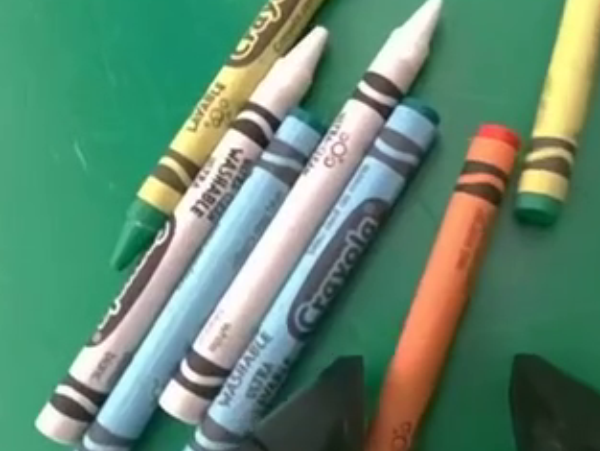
How much distance lies between the orange crayon at pixel 438,309 and point 271,315, point to point? A rough figure will do.
=> Approximately 30 millimeters
What's the depth of the orange crayon at pixel 438,309 in this frame? A rough figure will do.
=> Approximately 105 millimeters
Range to point 33,242? A rough figure will do.
=> Approximately 134 millimeters
